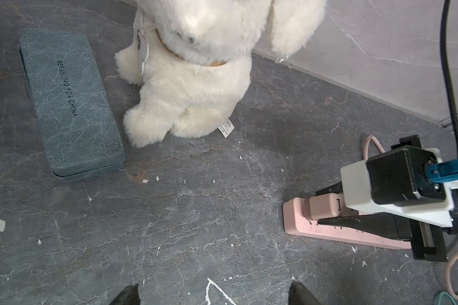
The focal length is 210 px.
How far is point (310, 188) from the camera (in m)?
0.337
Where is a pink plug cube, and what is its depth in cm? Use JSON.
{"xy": [325, 206], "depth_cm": 25.1}
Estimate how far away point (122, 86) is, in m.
0.276
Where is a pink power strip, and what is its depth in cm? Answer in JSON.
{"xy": [298, 224], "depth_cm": 27.2}
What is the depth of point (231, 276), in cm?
24.6
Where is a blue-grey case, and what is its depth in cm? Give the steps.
Pixel: (69, 103)
Edges: (52, 30), (89, 171)
Span in pixels = √((89 - 52)² + (171 - 30)²) = 146 px
Real span ≈ 15.9 cm
Distance = focal length · real span / span in pixels = 210 · 15.9 / 146 = 22.9 cm
